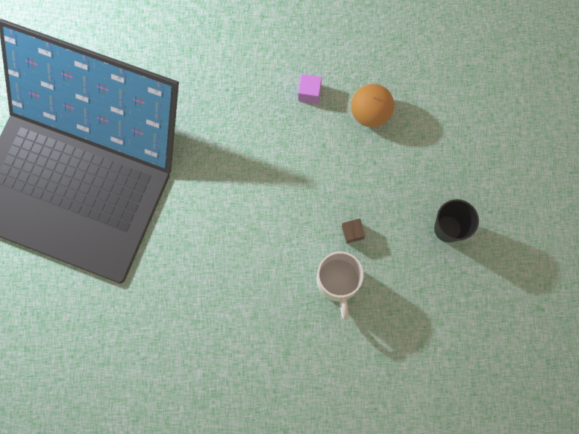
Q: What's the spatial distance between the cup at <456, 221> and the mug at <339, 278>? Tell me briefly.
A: About 0.23 meters apart.
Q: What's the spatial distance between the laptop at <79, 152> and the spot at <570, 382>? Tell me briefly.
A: About 0.95 meters apart.
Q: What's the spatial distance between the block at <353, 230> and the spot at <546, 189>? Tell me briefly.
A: About 0.36 meters apart.
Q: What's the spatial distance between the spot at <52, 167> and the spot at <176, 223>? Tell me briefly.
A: About 0.25 meters apart.
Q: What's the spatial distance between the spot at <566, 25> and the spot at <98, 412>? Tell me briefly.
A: About 1.11 meters apart.
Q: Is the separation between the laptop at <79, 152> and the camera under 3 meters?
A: yes
